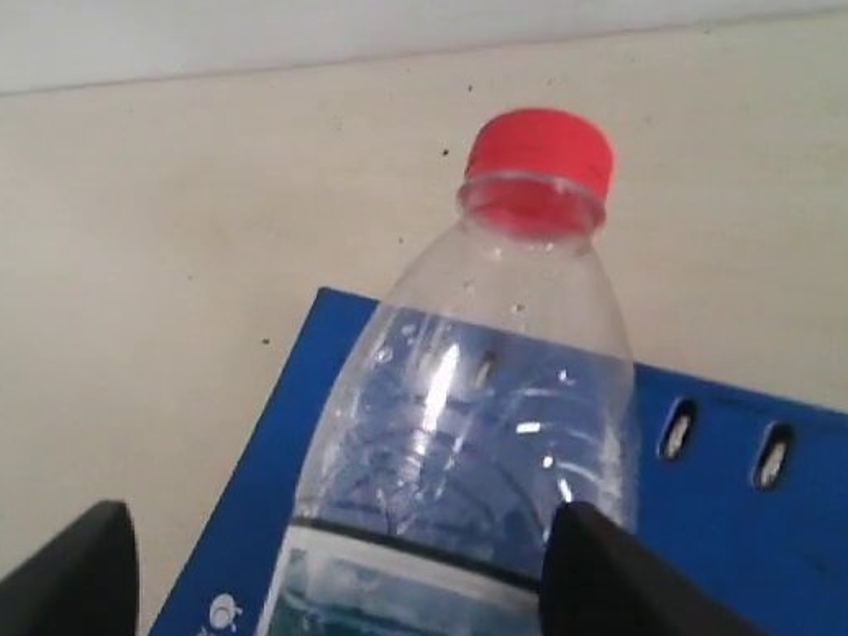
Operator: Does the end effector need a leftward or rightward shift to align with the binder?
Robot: right
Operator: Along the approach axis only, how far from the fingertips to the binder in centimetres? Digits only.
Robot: 3.5
